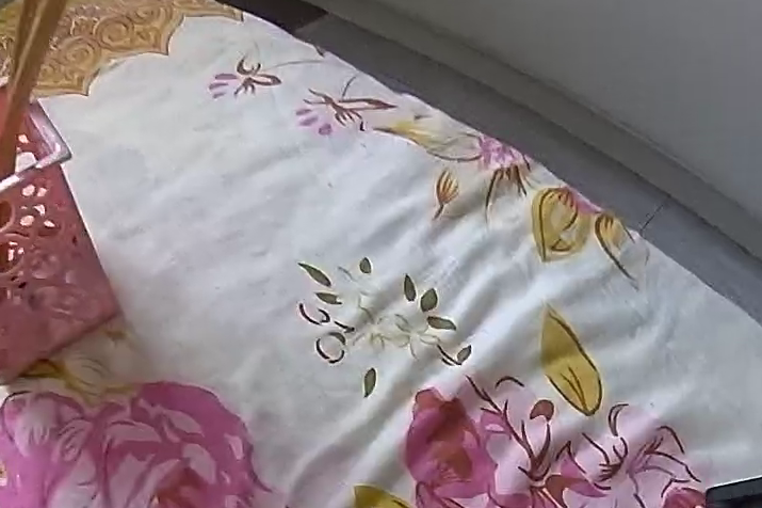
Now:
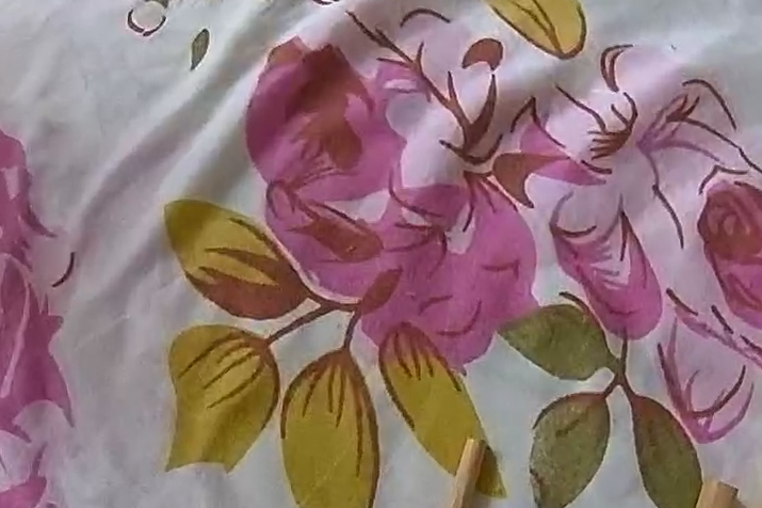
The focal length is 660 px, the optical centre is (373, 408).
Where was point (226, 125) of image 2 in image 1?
[390, 440]
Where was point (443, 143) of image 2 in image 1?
[519, 468]
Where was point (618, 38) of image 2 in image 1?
[620, 399]
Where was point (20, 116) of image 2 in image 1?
[239, 400]
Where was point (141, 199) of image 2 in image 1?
[335, 480]
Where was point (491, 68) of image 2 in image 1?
[547, 420]
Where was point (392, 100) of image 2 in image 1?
[490, 438]
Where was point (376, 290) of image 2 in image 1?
out of view
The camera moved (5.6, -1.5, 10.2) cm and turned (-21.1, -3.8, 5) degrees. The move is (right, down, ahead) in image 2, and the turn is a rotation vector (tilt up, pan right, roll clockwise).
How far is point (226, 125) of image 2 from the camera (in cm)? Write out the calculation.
Same point in image 1: (390, 440)
Lens distortion: too large to triangulate
Depth by eye ≈ 14.5 cm
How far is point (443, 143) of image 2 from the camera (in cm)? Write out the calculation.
Same point in image 1: (519, 468)
Lens distortion: too large to triangulate
Depth by eye ≈ 13.8 cm
